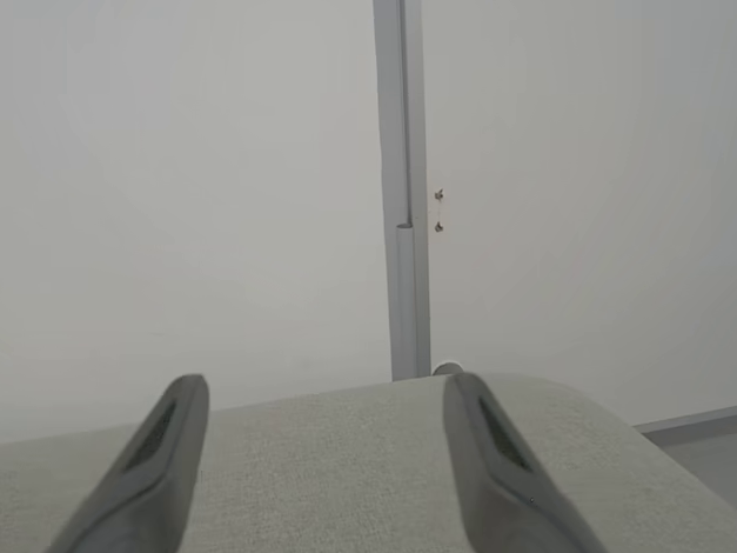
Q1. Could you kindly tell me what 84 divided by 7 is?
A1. It is 12

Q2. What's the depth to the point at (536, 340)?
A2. 32.5 inches.

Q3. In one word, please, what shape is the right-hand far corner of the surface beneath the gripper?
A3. Rounded

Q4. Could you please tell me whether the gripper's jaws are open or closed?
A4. The gripper's jaws are open, with a wide gap between them.

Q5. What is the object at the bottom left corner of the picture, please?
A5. A grey gripper finger

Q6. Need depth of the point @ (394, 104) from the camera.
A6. 25.0 inches.

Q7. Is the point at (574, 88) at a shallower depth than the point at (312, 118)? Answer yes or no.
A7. No.

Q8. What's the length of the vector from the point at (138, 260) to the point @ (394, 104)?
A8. 12.3 inches.

